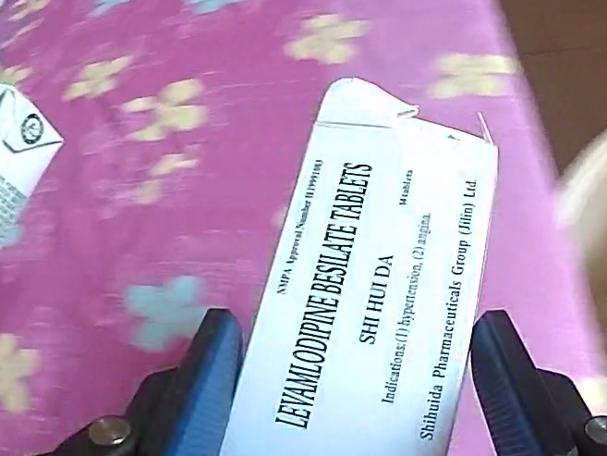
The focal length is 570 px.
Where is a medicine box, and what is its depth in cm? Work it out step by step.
Pixel: (349, 351)
Endpoints: (254, 324), (462, 381)
Size in pixels = √((462 - 254)² + (381 - 324)²) = 216 px
Physical size ≈ 4.3 cm
Distance from the camera = focal length × physical size / size in pixels = 570 × 4.3 / 216 = 11.3 cm
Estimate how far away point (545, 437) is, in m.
0.074
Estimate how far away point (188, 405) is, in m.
0.083
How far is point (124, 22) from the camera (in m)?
0.359
